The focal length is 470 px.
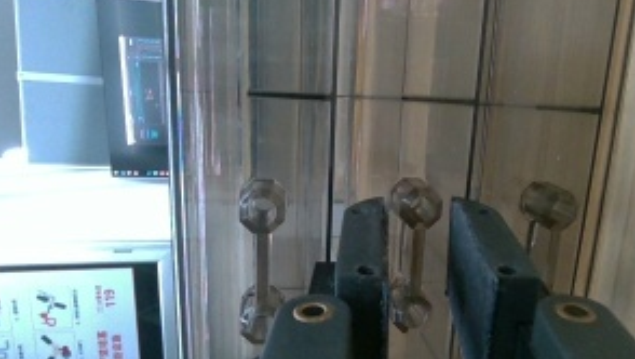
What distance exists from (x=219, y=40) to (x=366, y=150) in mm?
38

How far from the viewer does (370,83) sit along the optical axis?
106 mm

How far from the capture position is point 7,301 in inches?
55.29

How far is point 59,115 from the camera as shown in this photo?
172.2 centimetres

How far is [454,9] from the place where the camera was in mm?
104

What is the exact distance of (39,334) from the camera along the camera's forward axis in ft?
4.664

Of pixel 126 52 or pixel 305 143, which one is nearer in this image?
pixel 305 143

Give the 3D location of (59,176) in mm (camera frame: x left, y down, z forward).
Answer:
(859, -7, 1681)

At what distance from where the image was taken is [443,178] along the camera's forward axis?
0.307 feet

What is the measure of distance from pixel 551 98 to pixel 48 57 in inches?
74.59

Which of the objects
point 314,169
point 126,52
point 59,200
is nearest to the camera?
point 314,169

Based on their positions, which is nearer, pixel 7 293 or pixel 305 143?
pixel 305 143

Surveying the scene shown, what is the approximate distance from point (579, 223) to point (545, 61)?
42 mm

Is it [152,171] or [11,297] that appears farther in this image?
[152,171]

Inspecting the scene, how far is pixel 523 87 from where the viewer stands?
0.356 feet

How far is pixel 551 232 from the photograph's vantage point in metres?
0.092

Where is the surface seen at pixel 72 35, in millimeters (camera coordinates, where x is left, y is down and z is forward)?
(815, -480, 1710)

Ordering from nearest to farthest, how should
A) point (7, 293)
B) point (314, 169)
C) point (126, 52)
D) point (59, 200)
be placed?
point (314, 169)
point (7, 293)
point (59, 200)
point (126, 52)

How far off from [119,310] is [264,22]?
1.517 meters

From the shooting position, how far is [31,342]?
1.422m

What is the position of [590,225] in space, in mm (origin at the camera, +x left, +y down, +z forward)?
(-71, 12, 114)

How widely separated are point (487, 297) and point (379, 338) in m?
0.019

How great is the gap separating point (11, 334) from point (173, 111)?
5.322 ft
